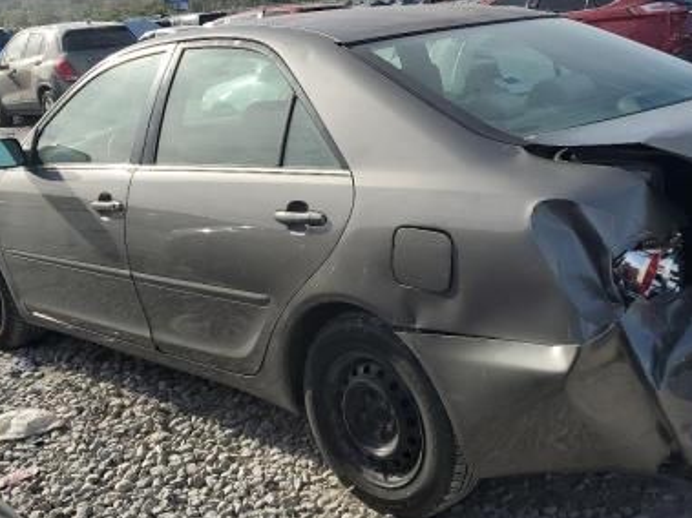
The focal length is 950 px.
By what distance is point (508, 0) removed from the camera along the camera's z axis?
14.4 m

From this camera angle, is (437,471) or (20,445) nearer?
(437,471)

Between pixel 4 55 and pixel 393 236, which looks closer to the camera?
pixel 393 236

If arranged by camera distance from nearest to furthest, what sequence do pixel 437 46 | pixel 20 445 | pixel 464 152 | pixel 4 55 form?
pixel 464 152, pixel 437 46, pixel 20 445, pixel 4 55

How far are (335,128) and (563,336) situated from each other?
111 cm

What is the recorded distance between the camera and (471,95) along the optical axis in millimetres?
3125

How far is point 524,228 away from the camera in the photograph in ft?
8.33

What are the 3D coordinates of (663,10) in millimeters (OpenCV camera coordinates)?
(4294, -3369, 12765)

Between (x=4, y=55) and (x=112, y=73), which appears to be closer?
(x=112, y=73)

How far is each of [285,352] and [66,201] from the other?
1.51m

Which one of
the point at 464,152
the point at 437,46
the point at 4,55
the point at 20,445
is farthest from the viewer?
the point at 4,55

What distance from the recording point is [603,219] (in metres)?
2.51

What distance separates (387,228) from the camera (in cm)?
287

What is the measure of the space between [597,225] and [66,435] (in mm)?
2714

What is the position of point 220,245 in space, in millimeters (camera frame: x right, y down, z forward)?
(-452, -49, 3463)

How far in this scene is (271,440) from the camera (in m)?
3.91

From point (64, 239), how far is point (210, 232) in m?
1.14

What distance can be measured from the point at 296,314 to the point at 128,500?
1.05 meters

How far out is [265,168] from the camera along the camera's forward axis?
3.39 meters

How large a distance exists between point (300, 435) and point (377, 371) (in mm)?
959

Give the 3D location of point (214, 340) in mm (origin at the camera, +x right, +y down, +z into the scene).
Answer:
(-495, 307, 3632)

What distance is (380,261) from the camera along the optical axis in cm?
288

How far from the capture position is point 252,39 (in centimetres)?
361
